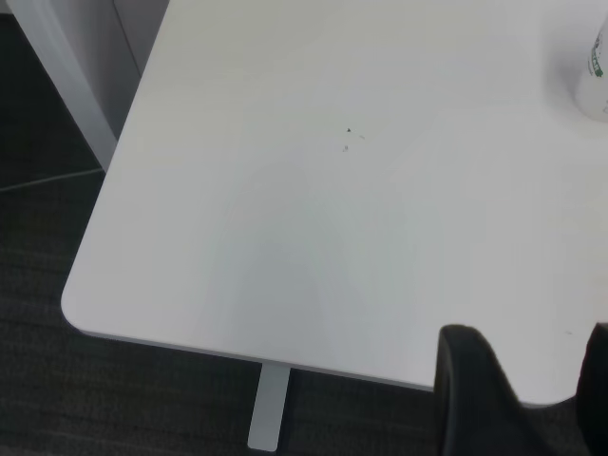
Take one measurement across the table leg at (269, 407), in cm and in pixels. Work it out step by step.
True size ≈ 6.4 cm
Edge pixels: (255, 405), (282, 410)
Size in pixels = √((282 − 255)² + (410 − 405)²) = 27 px
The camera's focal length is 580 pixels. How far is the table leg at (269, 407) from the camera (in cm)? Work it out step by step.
Distance from the camera = focal length × true size / size in pixels = 580 × 6.4 / 27 = 137.5 cm
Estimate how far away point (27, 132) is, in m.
1.760
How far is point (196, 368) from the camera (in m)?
1.425
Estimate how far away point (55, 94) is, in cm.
181.7
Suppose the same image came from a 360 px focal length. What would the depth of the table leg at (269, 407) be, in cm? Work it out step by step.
Distance from the camera = focal length × true size / size in pixels = 360 × 6.4 / 27 = 85.3 cm
